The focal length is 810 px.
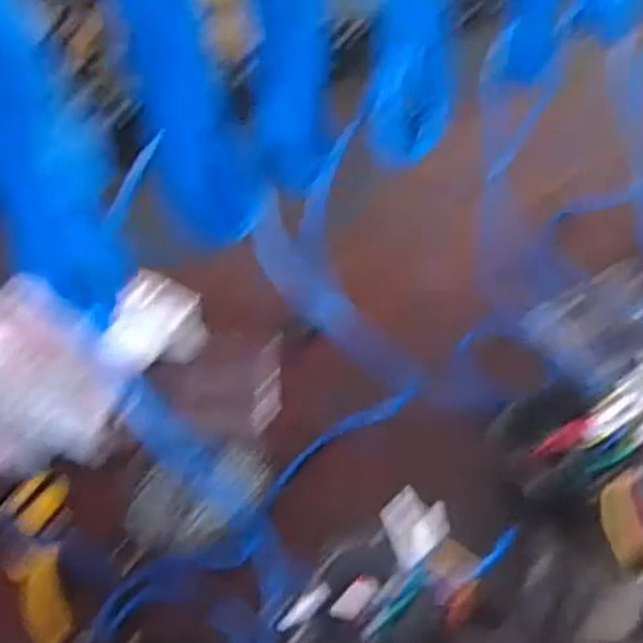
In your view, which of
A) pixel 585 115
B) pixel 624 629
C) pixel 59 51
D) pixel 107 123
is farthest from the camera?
pixel 585 115

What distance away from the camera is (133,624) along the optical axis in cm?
75.9

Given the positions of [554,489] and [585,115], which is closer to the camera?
[554,489]

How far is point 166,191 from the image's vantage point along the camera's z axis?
2.043 ft

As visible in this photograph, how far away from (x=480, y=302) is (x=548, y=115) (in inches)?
10.77

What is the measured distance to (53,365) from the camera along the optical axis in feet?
3.030

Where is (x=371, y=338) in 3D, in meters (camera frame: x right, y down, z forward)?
(0.053, 0.018, 0.879)

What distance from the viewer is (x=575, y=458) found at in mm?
611

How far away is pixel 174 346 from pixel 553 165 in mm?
555

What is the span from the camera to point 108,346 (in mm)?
947

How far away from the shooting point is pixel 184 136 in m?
0.589

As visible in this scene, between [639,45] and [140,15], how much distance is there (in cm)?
72.2

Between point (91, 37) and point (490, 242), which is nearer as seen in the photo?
point (91, 37)

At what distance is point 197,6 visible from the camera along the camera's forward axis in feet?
1.776

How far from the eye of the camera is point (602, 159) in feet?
3.518

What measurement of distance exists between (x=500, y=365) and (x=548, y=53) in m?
0.366

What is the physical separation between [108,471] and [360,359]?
0.299 metres

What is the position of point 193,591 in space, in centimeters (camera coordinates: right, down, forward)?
(-11.7, 24.6, 75.2)

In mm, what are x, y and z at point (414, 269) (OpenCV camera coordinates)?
(130, -74, 1129)

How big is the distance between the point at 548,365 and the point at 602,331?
0.358 ft

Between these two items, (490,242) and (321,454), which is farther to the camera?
(490,242)

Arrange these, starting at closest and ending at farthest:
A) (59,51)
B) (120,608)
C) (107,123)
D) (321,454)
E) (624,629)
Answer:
(59,51) → (107,123) → (624,629) → (120,608) → (321,454)

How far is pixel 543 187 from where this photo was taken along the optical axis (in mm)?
1101
